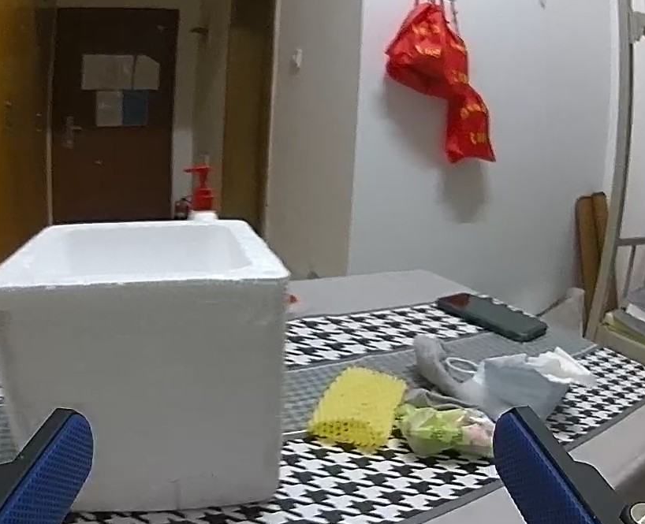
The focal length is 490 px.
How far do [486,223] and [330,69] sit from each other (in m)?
0.91

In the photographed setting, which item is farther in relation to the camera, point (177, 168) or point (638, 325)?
point (177, 168)

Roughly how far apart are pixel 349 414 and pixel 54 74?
3.94 meters

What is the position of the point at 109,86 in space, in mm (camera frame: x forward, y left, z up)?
(3490, 1711, 1441)

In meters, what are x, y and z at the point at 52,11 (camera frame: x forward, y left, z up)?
(2.910, 2.012, 1.926)

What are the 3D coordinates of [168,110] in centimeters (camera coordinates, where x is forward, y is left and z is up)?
(376.5, 126.9, 126.8)

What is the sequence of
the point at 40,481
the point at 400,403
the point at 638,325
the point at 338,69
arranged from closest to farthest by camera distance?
the point at 40,481 < the point at 400,403 < the point at 638,325 < the point at 338,69

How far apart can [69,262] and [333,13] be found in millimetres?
1656

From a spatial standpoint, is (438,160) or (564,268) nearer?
(438,160)

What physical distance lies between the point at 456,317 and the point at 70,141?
12.143 feet

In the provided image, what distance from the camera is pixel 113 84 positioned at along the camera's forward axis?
3500mm

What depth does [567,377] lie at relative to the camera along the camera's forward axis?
0.39 m

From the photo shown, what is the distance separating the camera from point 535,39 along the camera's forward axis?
1.90 m

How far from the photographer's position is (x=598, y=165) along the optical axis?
2.31 m

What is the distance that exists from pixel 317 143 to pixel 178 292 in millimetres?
1717

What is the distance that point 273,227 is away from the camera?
7.709 ft

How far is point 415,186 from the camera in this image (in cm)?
177.4

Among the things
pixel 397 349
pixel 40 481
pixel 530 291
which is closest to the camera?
pixel 40 481

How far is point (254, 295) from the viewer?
0.26 meters

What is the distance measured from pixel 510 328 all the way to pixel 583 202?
2033 mm

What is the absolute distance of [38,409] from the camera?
9.42 inches

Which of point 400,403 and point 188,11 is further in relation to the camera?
point 188,11

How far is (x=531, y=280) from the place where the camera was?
2.22m
